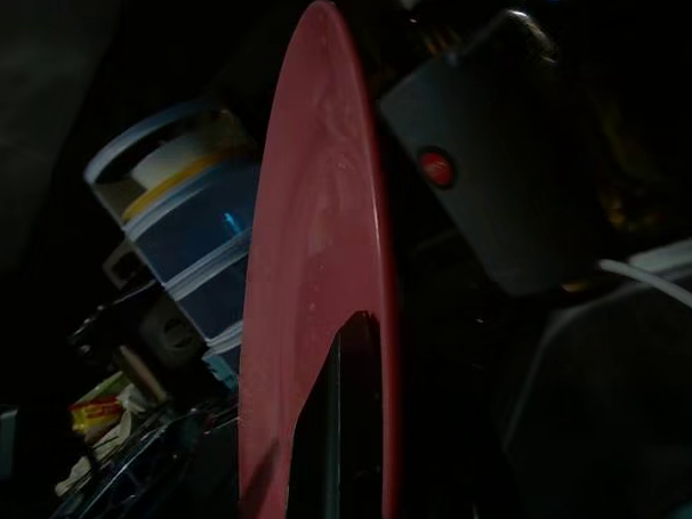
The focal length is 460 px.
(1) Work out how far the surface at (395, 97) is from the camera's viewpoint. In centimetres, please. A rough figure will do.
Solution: 42 centimetres.
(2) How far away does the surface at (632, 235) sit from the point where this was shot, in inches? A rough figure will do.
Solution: 17 inches.
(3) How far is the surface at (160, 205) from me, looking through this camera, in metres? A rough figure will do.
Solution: 0.58 metres.
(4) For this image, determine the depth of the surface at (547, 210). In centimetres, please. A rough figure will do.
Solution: 42 centimetres.
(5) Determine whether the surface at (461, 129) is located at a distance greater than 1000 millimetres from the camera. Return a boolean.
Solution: False
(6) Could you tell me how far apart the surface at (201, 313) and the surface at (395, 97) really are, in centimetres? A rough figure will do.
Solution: 37 centimetres.
